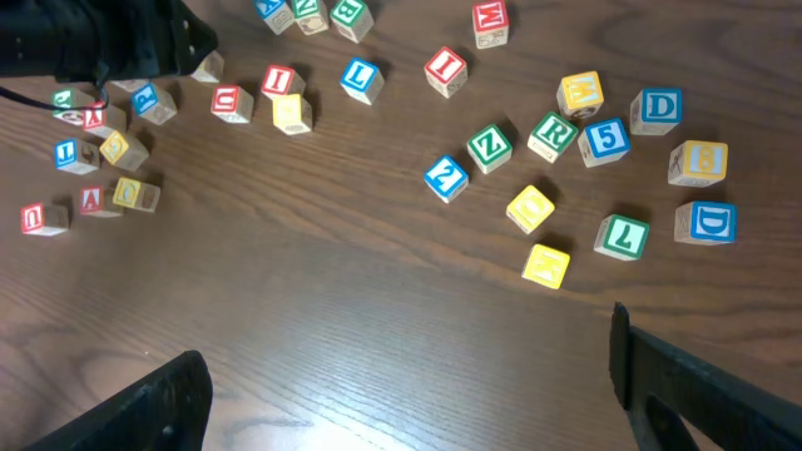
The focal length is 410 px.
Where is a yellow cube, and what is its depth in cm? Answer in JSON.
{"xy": [546, 263], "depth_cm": 34.2}
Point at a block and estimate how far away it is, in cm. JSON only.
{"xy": [697, 160], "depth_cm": 32.9}
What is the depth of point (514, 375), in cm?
36.3
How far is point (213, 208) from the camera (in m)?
0.45
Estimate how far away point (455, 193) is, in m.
0.38
